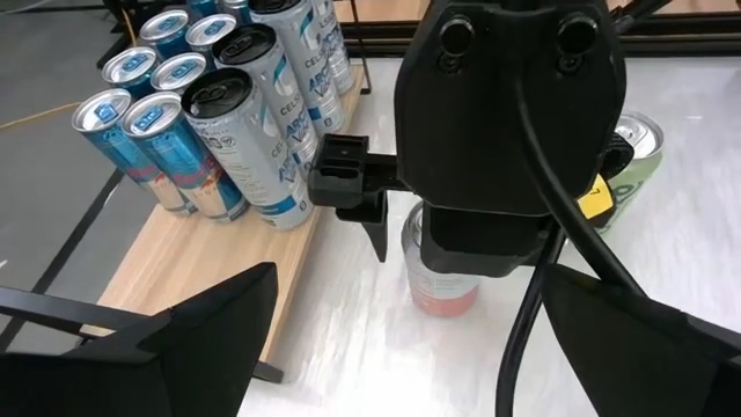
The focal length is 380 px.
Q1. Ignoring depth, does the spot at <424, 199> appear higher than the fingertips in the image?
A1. yes

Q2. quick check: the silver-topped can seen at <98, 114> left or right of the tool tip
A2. left

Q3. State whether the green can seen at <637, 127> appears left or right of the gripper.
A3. right

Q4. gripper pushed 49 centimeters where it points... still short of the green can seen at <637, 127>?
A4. no

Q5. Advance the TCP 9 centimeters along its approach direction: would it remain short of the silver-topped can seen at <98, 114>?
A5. yes

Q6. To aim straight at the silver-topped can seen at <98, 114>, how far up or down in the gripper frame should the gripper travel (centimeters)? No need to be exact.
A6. 3 up

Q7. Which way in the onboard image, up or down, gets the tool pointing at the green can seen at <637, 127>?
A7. up

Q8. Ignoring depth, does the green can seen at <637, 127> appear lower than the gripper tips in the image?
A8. no

